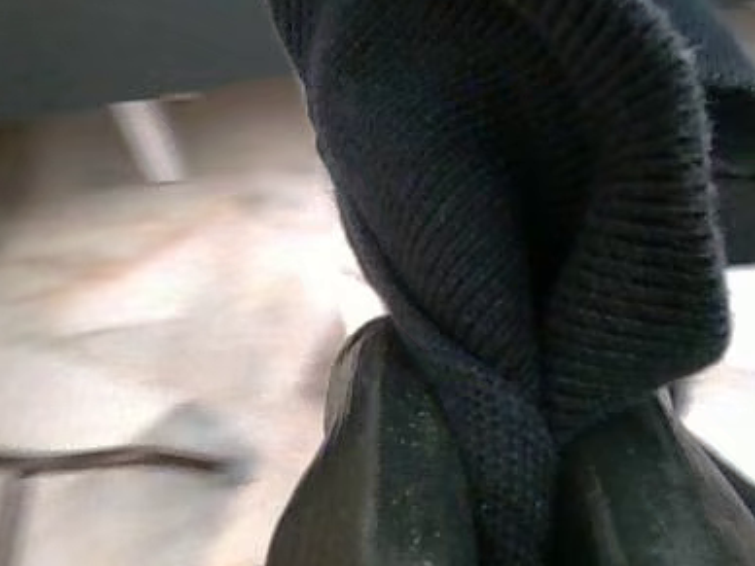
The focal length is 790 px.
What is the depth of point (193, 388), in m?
0.96
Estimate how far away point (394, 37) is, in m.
0.07
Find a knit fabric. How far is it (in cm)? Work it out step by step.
Pixel: (508, 104)
Opposite edges: (381, 293), (711, 200)
Span in pixels = sqrt((711 - 381)^2 + (293 - 200)^2) = 343 px
Physical span ≈ 2.9 cm
Distance from the camera = focal length * physical span / span in pixels = 790 * 2.9 / 343 = 6.7 cm
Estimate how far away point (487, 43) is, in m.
0.06
